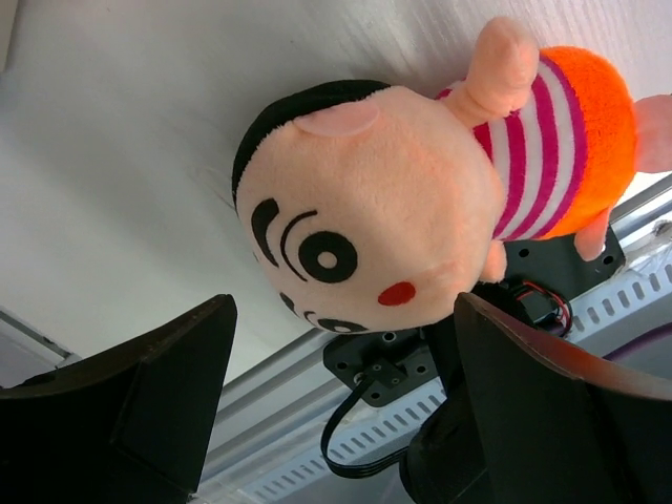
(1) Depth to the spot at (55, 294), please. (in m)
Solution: Around 0.25 metres.
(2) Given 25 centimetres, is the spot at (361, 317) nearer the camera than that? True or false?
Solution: True.
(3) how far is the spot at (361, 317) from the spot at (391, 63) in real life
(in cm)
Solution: That's roughly 12 centimetres.
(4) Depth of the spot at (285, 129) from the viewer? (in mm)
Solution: Looks like 138 millimetres.
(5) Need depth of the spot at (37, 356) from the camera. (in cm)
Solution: Approximately 30 centimetres.
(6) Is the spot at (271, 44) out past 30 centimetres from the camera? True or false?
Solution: False.
